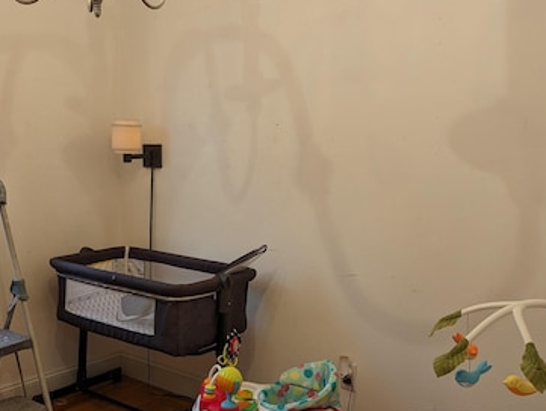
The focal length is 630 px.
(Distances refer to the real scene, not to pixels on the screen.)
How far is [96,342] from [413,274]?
1876mm

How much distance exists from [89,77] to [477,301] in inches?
87.3

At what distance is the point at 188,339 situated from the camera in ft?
8.69

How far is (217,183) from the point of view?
10.4 ft

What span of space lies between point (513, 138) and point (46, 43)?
7.24 ft

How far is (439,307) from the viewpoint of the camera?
2.58 metres

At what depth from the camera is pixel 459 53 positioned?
96.9 inches

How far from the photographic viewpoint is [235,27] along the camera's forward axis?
9.95 ft

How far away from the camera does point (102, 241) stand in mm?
3492

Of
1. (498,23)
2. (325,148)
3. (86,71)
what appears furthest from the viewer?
(86,71)

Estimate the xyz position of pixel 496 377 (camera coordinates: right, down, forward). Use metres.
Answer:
(0.83, 0.64, 2.48)

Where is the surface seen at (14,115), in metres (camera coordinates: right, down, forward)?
(-1.27, -0.44, 2.99)

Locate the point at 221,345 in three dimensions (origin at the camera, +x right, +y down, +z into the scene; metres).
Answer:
(-0.23, 0.62, 2.78)

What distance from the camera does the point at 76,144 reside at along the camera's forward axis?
3299 mm

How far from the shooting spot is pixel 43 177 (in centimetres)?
315

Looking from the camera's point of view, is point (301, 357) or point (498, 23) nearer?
point (498, 23)

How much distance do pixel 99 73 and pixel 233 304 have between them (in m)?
1.52

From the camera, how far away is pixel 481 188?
2453 mm

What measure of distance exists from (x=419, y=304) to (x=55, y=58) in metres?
2.12

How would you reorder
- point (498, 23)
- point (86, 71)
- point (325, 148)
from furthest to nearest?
point (86, 71) > point (325, 148) > point (498, 23)

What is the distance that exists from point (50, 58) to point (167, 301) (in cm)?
145

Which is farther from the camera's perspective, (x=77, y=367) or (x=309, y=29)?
(x=77, y=367)

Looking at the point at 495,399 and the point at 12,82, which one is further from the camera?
the point at 12,82
